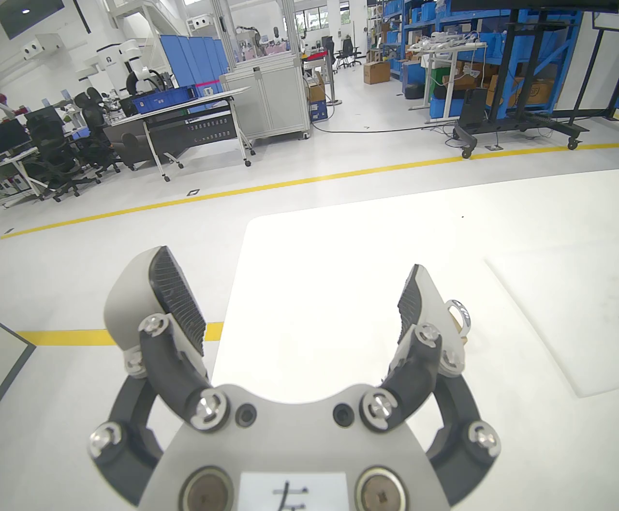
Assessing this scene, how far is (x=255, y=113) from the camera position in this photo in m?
2.740

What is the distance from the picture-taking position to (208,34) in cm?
449.8

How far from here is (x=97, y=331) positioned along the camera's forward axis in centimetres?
122.8

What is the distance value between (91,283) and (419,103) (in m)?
4.187

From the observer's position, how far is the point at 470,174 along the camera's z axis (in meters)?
1.735

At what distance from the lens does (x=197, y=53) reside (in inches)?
163.32

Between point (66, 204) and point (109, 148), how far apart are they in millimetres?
1023

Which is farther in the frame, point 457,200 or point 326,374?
point 457,200

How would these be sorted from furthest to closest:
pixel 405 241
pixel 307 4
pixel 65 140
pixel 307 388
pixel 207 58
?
pixel 307 4 → pixel 207 58 → pixel 65 140 → pixel 405 241 → pixel 307 388

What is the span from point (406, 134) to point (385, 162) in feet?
2.183

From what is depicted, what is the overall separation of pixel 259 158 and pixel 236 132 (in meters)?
0.365

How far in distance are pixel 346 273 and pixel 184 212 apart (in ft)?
6.849

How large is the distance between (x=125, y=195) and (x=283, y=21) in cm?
256.7

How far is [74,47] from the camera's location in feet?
13.134

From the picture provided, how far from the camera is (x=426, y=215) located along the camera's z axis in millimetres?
429

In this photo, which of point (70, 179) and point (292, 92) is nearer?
point (292, 92)

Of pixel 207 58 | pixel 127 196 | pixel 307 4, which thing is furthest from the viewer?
pixel 307 4

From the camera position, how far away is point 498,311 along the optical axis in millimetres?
281

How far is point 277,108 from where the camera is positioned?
2.716 meters

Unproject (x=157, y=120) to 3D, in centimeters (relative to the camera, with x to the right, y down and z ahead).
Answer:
(-158.3, -149.3, 245.3)

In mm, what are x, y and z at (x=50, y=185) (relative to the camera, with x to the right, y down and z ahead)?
(-3522, -996, 2993)

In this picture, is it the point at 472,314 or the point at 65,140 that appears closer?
the point at 472,314

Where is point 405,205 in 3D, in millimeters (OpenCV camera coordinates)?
(208, -101, 460)
